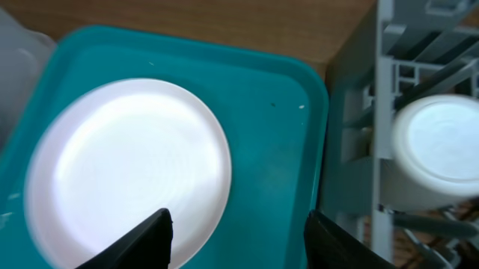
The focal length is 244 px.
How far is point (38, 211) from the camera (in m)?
0.229
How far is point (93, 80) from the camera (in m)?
0.285
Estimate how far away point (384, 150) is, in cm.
14.2
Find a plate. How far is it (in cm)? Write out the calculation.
Pixel: (128, 172)
Opposite edges: (27, 173), (231, 173)
Size in the image = 231 - 27 = 204 px
Actual size: about 19.9 cm
Depth = focal length * actual size / size in the image = 244 * 19.9 / 204 = 23.8 cm
